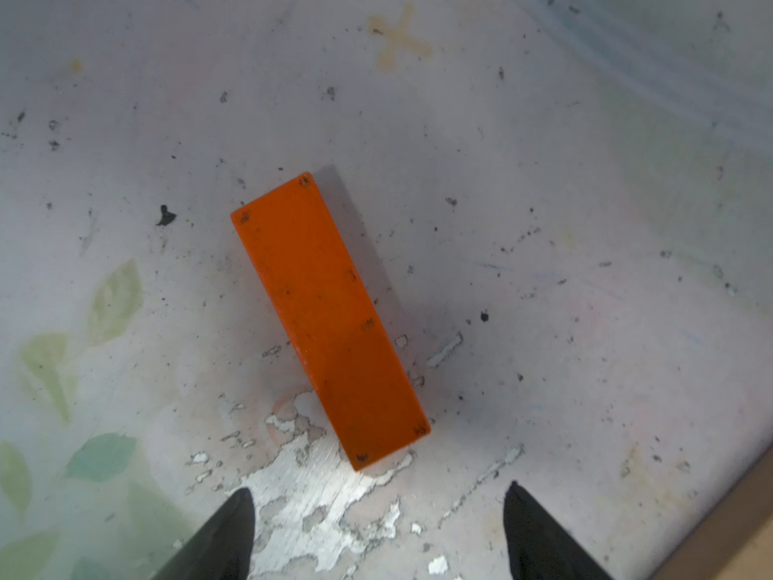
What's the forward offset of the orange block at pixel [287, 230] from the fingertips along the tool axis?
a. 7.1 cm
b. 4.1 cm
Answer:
b
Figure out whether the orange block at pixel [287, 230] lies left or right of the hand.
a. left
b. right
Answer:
a
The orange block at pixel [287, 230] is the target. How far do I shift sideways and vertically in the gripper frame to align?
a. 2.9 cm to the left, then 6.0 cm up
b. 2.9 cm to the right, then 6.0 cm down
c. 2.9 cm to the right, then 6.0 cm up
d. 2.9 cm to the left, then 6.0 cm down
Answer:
a
